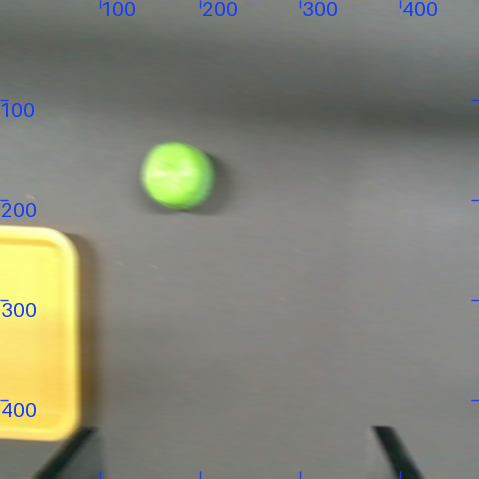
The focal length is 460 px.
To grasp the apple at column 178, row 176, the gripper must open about 78 mm.
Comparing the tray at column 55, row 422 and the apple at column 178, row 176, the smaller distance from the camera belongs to the apple.
